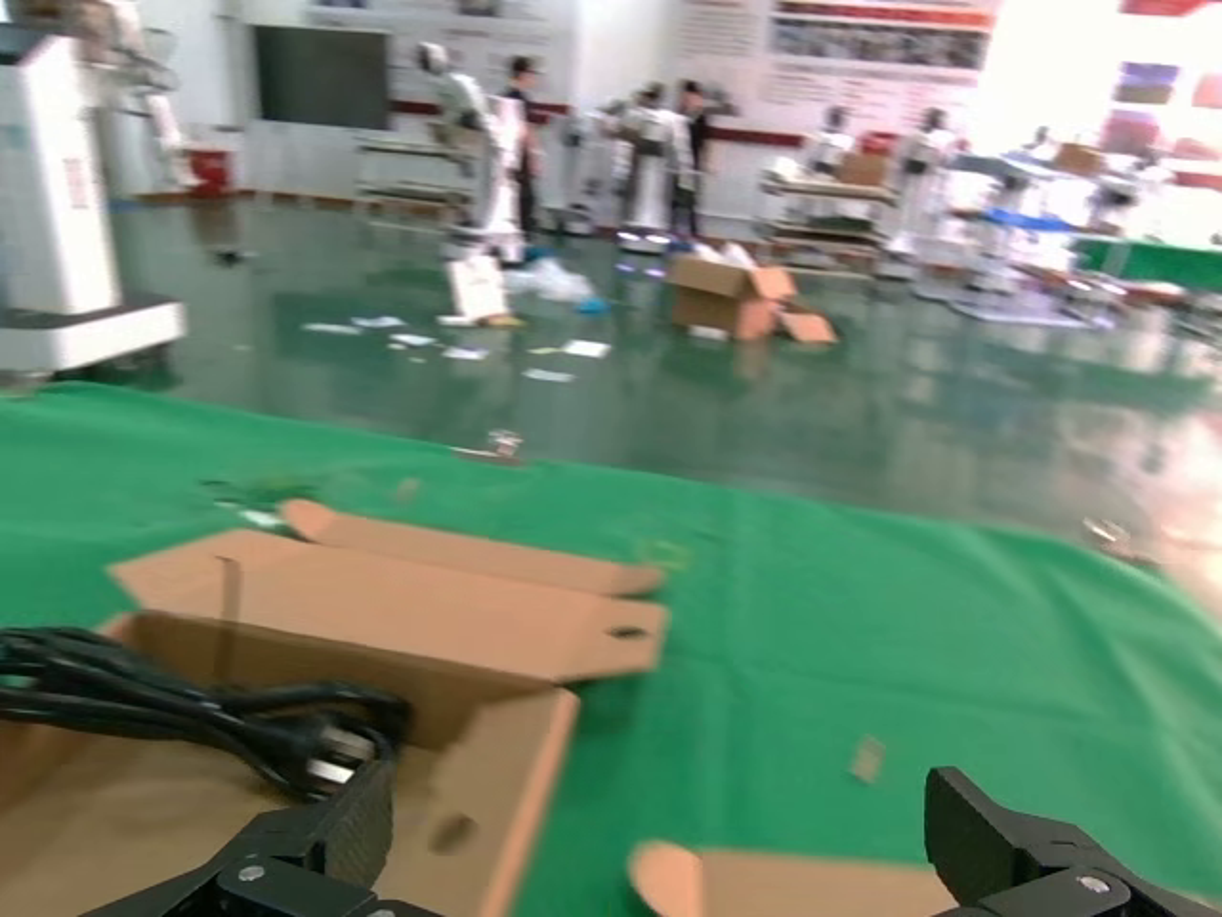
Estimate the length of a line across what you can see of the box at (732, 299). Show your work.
True size ~ 56.1 cm
Edge pixels: (676, 293), (778, 305)
Size in the image = sqrt((778 - 676)**2 + (305 - 293)**2) = 103 px
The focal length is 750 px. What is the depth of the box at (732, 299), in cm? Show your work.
Distance from the camera = focal length * true size / size in the image = 750 * 56.1 / 103 = 408.5 cm
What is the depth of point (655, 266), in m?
5.233
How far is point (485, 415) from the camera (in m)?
2.916
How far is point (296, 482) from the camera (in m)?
0.667
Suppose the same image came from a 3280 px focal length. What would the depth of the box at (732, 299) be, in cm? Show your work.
Distance from the camera = focal length * true size / size in the image = 3280 * 56.1 / 103 = 1786.5 cm
